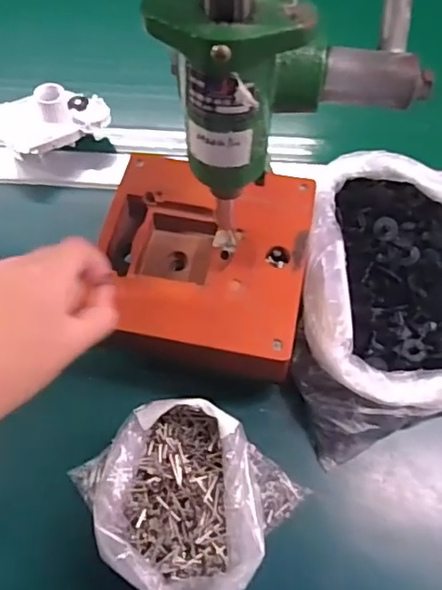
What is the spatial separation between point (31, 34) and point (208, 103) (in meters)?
1.014

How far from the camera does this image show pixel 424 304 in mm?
456

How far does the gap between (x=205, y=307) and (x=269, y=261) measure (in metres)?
0.059

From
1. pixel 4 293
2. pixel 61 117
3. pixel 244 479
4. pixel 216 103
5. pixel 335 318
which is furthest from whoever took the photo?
pixel 61 117

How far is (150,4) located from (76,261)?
0.147 metres

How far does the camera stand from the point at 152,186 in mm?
436

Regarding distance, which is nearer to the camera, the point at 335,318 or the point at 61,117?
the point at 335,318

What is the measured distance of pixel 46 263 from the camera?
0.312 metres

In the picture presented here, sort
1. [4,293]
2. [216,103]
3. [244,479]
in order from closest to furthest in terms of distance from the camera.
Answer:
[216,103]
[4,293]
[244,479]

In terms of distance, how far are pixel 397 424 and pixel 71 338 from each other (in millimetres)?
233

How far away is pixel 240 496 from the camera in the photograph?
13.68 inches

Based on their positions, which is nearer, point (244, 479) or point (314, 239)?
point (244, 479)

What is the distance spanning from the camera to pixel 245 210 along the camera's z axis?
422 millimetres

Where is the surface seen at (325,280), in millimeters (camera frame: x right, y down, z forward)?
(75, -10, 413)

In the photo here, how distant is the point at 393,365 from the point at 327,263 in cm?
8.9

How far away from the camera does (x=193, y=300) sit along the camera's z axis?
390 mm

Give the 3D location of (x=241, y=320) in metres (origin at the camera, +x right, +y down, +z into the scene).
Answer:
(0.014, 0.017, 0.385)

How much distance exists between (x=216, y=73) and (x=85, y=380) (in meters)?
0.271

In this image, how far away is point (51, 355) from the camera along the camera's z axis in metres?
0.316

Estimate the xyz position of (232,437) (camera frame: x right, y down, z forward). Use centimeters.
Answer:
(0.7, 8.8, 36.3)

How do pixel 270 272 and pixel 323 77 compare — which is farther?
pixel 270 272

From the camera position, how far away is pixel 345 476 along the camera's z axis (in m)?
0.452

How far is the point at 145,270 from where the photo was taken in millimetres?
439
